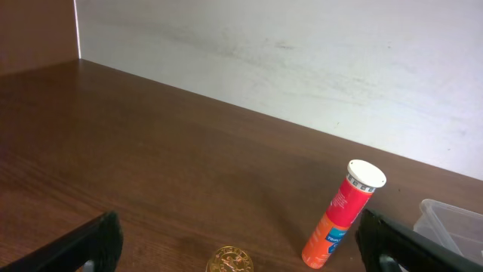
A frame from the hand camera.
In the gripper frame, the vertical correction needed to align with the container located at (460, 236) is 156 mm down.
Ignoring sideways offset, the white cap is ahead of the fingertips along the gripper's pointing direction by 107 mm.
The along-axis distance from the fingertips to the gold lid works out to 105 mm.
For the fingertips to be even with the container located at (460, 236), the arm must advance 131 mm.
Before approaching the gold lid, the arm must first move 12 mm to the left and 162 mm down.
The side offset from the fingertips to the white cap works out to 109 mm to the right.
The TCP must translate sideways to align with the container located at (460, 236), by 253 mm to the right.
